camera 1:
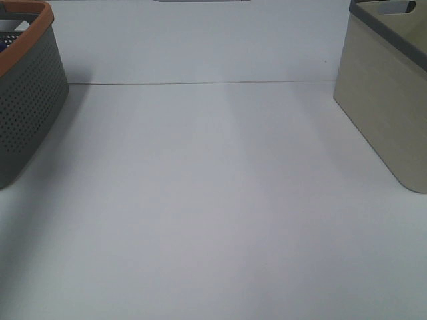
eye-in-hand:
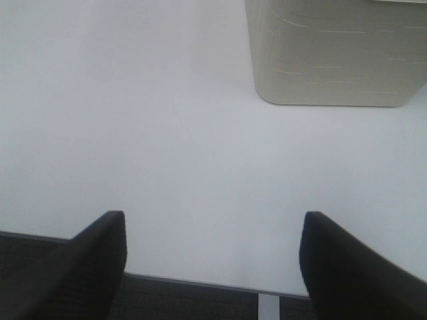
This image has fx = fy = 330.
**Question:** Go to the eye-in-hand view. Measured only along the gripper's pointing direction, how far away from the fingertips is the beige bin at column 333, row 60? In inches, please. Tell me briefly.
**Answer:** Around 11.2 inches forward.

